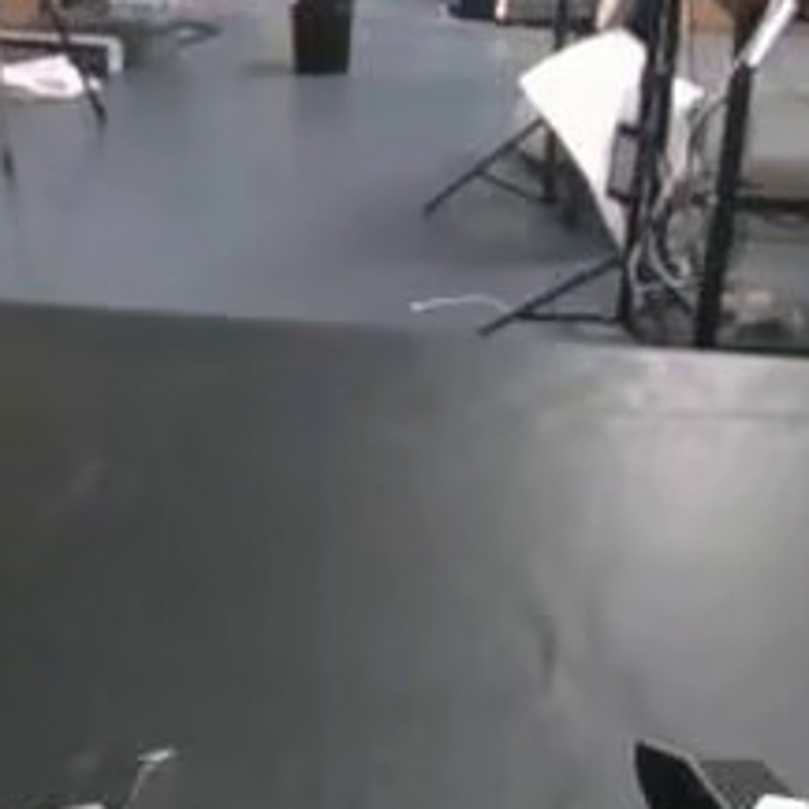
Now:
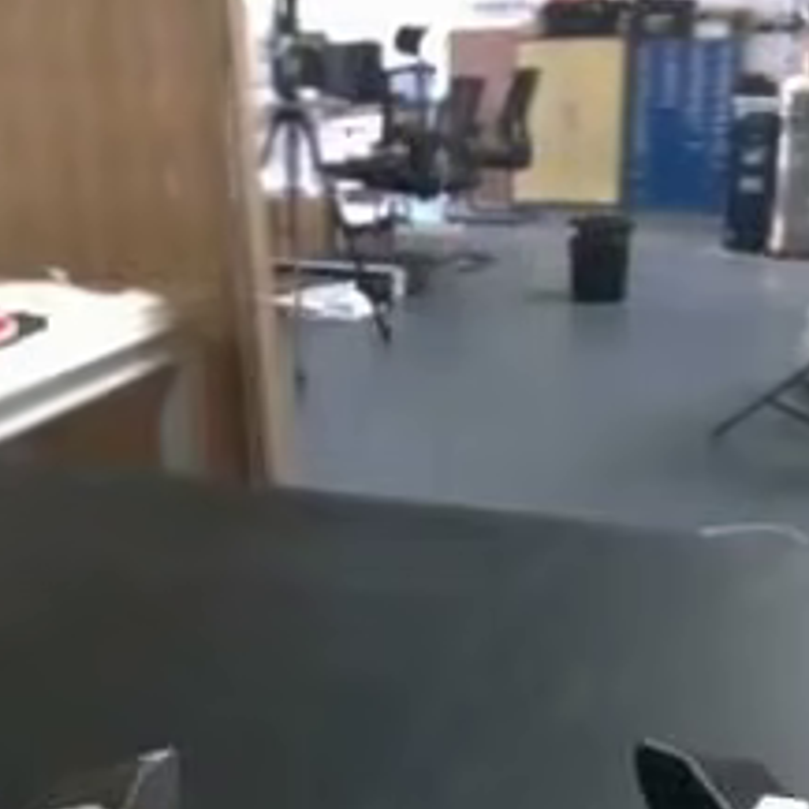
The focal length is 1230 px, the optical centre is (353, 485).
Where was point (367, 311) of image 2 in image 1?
[80, 87]
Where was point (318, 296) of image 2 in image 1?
[27, 71]
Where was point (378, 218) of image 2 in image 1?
out of view
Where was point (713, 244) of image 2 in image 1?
[440, 11]
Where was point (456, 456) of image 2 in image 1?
[171, 240]
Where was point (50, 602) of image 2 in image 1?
out of view
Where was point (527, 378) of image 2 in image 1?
[246, 156]
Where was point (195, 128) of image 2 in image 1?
out of view
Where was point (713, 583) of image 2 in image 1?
[249, 368]
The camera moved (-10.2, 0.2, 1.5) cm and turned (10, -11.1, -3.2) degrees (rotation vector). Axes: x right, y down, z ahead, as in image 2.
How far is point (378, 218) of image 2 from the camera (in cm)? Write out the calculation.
In image 1: out of view, so can't triangulate
Depth by eye ≈ 685.4 cm
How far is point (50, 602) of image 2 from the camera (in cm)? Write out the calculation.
In image 1: out of view, so can't triangulate
Depth by eye ≈ 57.3 cm
